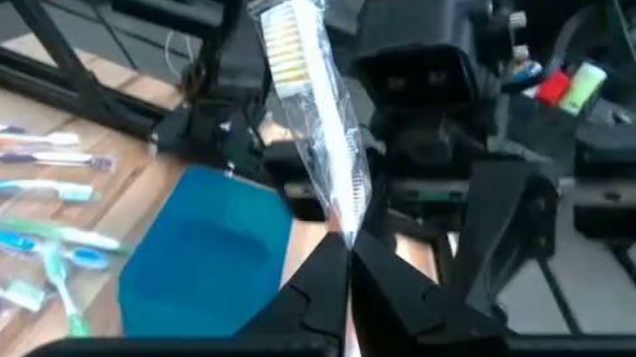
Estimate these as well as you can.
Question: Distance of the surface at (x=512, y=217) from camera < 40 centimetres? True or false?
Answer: true

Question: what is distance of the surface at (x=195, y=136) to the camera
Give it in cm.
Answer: 56.7 centimetres

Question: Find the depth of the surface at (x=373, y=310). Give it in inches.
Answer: 3.1 inches

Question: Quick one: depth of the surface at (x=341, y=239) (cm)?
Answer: 9.8 centimetres

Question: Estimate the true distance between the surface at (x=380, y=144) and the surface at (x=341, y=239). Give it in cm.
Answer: 12.2 centimetres

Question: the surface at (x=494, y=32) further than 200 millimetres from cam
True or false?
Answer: false

